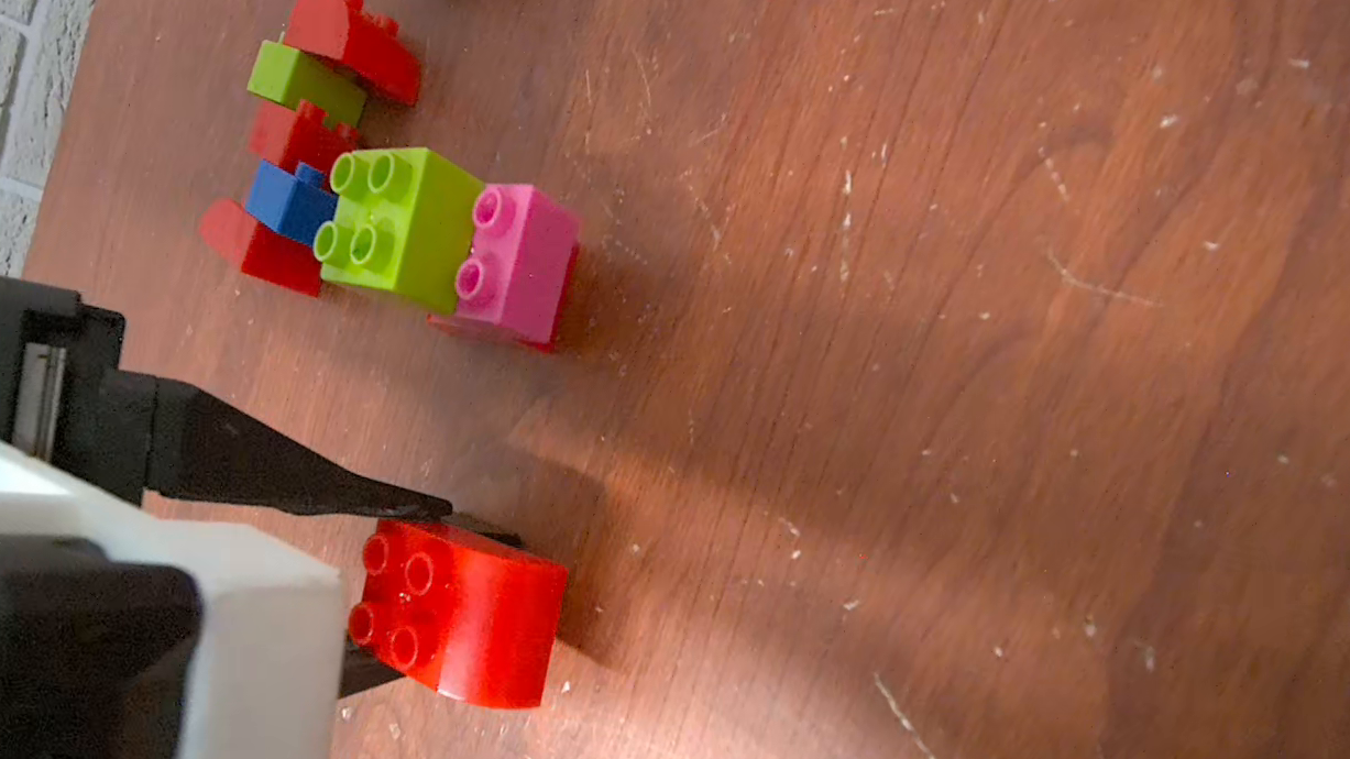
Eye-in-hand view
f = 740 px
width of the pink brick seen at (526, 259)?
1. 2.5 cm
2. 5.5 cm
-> 1. 2.5 cm
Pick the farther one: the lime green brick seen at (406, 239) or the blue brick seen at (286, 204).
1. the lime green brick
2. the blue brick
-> 2. the blue brick
